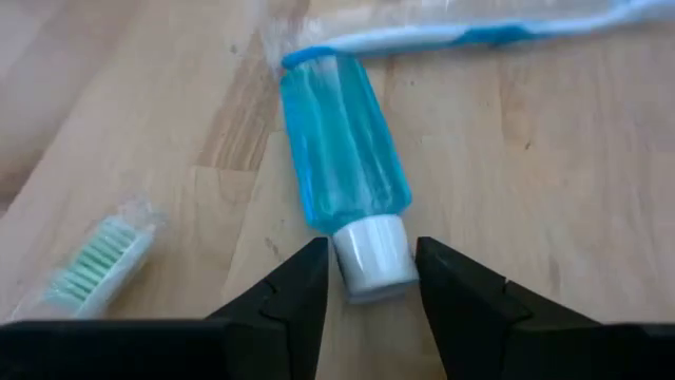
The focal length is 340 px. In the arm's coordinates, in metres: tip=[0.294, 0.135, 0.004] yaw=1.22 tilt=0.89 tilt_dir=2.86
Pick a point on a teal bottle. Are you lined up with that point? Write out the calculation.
Teal bottle: pixel (345, 158)
Going straight down, the gripper lands at: (372, 249)
Offset right in the image ≈ -0.007 m
Offset up in the image ≈ 0.028 m
Image right, in the arm's axes = (cos(yaw), sin(yaw)) = (cos(1.22), sin(1.22)) = (0.344, 0.939)
Image up, in the arm's axes = (-sin(yaw), cos(yaw)) = (-0.939, 0.344)
Move = offset right * image right + offset up * image up = -0.007 * (0.344, 0.939) + 0.028 * (-0.939, 0.344) = (-0.029, 0.003) m
New position = tip + move = (0.294, 0.135) + (-0.029, 0.003) = (0.265, 0.138) m
Length of the move = sqrt((-0.029)^2 + 0.003^2) = 0.029 m
Lined up (within 0.02 m)? 0.029 >= 0.02, so no
